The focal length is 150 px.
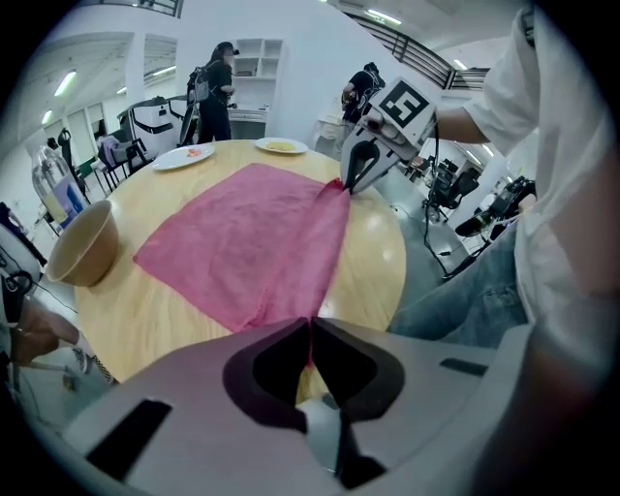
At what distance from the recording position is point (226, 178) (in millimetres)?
225

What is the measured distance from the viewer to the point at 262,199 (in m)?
0.205

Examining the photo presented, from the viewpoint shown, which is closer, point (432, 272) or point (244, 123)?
point (432, 272)

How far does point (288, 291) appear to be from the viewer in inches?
5.38

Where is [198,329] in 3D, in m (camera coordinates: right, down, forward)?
(-0.089, 0.068, 0.092)

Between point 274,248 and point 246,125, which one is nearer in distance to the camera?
point 274,248

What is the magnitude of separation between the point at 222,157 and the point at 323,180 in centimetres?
24.2

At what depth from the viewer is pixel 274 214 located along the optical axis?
18.9cm

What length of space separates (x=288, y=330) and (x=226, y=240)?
0.383ft

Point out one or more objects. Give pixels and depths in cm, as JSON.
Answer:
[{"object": "pink cloth", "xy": [263, 241], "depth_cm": 15.8}]

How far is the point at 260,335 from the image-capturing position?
0.078 metres

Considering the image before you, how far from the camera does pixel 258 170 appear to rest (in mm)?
260

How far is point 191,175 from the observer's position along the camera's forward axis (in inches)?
8.54

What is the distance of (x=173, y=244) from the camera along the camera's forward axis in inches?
5.11

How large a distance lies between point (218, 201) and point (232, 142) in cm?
31.8

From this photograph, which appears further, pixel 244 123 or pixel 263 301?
pixel 244 123

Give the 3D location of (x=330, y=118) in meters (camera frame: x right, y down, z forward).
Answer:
(0.343, -1.960, 1.793)
